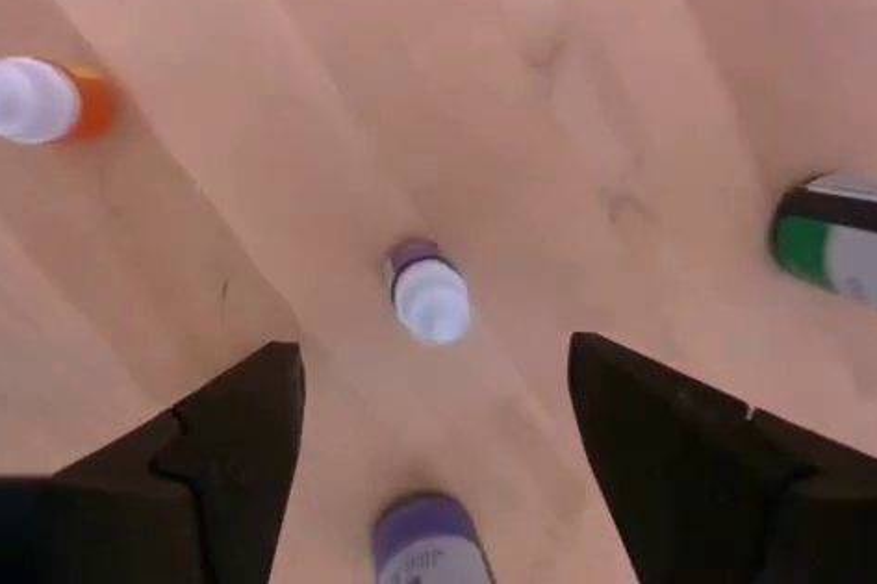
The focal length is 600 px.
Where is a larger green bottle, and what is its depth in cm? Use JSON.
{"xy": [874, 249], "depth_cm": 14.6}
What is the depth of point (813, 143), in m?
0.191
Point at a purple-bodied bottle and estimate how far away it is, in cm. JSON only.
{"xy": [427, 293], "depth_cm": 14.4}
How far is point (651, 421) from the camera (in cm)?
7.8
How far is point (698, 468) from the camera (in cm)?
6.9
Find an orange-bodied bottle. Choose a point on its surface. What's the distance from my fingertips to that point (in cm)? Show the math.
Where the fingertips would meet: at (439, 354), depth ≈ 10.9 cm
Orange-bodied bottle: at (34, 99), depth ≈ 12.2 cm
Forward = object depth − fingertip depth = 12.2 − 10.9 = 1.3 cm
Right of the fingertips ≈ -8.2 cm
Down from the fingertips ≈ -5.0 cm
Total distance = √(forward² + right² + down²) = √(1.3² + (-8.2)² + (-5.0)²) = 9.7 cm
